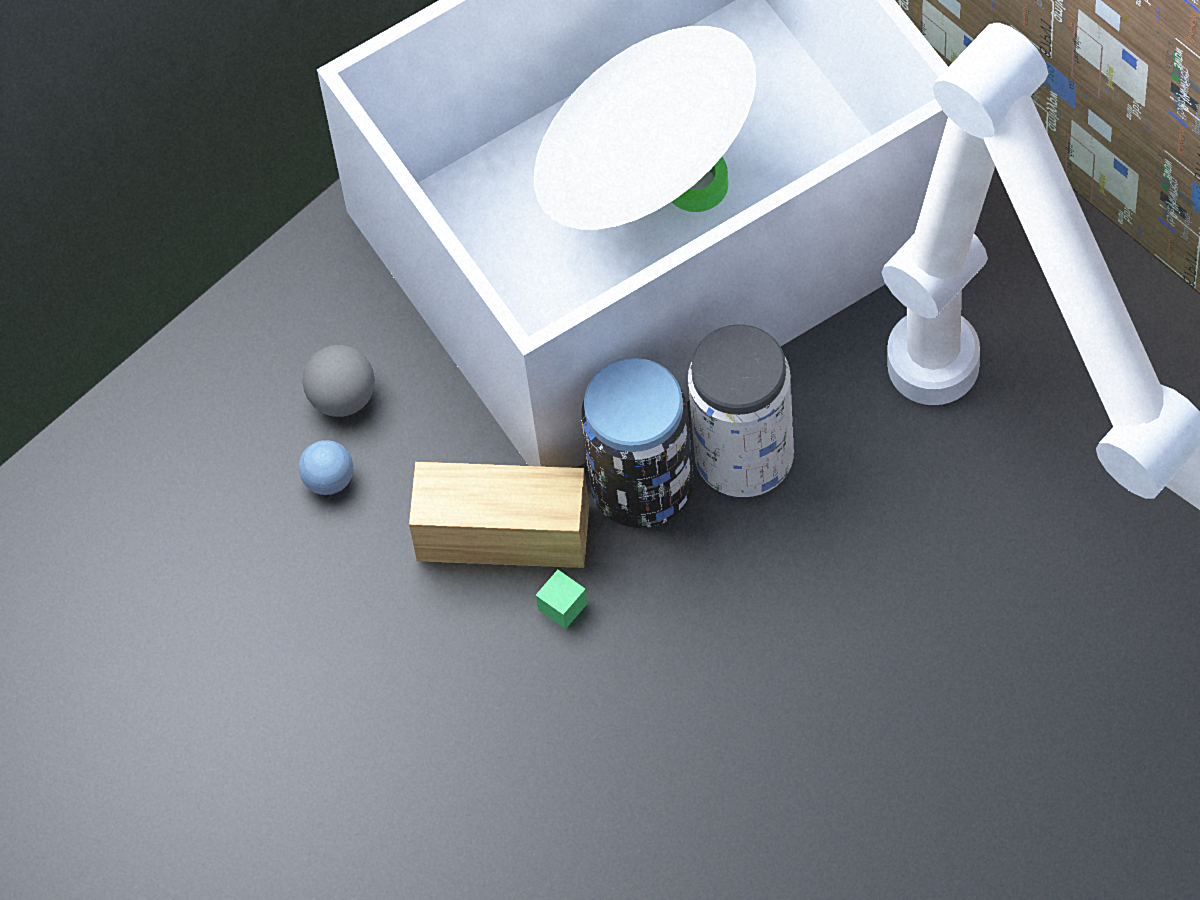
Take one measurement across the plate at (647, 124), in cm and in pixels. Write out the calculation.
True size ≈ 20.2 cm
Opposite edges: (548, 214), (741, 40)
Size in pixels = sqrt((741 - 548)^2 + (214 - 40)^2) = 260 px
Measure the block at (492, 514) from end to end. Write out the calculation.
True size ≈ 13.6 cm
Opposite edges: (410, 511), (587, 518)
Size in pixels = sqrt((587 - 410)^2 + (518 - 511)^2) = 177 px
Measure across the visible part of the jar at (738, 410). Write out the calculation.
True size ≈ 7.6 cm
Opposite edges: (691, 412), (791, 408)
Size in pixels = sqrt((791 - 691)^2 + (412 - 408)^2) = 100 px
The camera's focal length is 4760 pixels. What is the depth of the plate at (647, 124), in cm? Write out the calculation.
Depth = focal length * true size / size in pixels = 4760 * 20.2 / 260 = 369.8 cm
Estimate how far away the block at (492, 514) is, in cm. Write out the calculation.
Depth = focal length * true size / size in pixels = 4760 * 13.6 / 177 = 365.7 cm
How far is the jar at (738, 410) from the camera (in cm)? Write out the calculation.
Depth = focal length * true size / size in pixels = 4760 * 7.6 / 100 = 361.8 cm
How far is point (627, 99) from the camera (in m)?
3.763
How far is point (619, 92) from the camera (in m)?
3.768
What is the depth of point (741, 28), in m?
3.908
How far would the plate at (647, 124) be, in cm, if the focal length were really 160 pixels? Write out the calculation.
Depth = focal length * true size / size in pixels = 160 * 20.2 / 260 = 12.4 cm
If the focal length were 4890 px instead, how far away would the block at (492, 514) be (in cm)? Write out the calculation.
Depth = focal length * true size / size in pixels = 4890 * 13.6 / 177 = 375.7 cm
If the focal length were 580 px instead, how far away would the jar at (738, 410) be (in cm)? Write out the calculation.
Depth = focal length * true size / size in pixels = 580 * 7.6 / 100 = 44.1 cm
